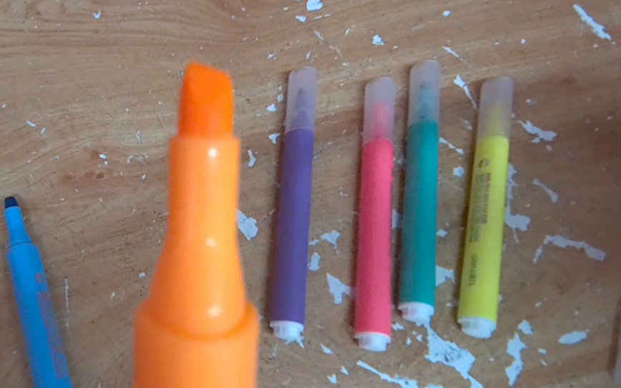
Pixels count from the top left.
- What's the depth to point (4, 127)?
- Approx. 220 mm
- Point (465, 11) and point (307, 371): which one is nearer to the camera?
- Point (307, 371)
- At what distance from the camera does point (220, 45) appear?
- Approx. 276 mm
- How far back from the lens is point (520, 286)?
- Approx. 275 mm
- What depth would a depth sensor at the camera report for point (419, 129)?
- Approx. 280 mm
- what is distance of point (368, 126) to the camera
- Approx. 274 mm
